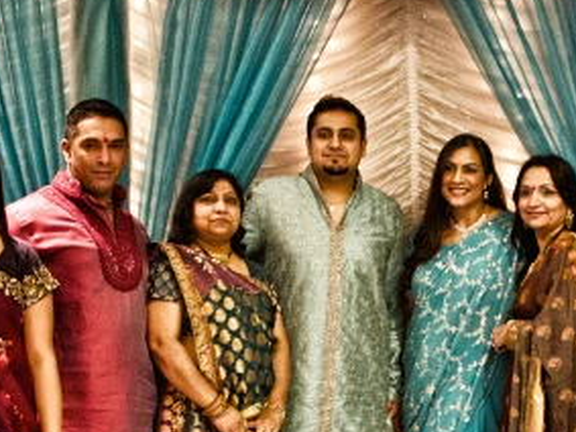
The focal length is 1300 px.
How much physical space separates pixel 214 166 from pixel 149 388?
2.84 feet

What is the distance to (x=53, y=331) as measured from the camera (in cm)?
367

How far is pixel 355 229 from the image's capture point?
13.3ft

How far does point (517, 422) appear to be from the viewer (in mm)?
3698

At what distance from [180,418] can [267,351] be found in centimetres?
34

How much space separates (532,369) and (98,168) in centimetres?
136

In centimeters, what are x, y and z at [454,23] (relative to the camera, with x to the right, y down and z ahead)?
(58, -66, 450)

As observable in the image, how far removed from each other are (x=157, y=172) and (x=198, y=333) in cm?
73

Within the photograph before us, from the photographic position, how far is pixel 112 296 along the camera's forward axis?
3704 millimetres

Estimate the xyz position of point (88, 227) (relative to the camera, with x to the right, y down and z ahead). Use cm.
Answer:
(-55, 4, 374)

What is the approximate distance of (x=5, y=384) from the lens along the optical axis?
10.7 ft

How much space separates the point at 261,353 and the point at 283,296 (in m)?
0.24

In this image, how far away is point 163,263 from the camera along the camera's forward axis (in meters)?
3.83

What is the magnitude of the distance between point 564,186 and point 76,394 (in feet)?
5.10

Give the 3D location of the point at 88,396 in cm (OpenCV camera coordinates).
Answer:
(-55, 50, 366)

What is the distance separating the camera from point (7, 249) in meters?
3.36

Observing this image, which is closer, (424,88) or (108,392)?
(108,392)

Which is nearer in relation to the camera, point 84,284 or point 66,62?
point 84,284

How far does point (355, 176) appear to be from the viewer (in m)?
4.15

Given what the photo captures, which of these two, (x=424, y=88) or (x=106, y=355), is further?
(x=424, y=88)

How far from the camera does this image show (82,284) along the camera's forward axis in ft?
12.1
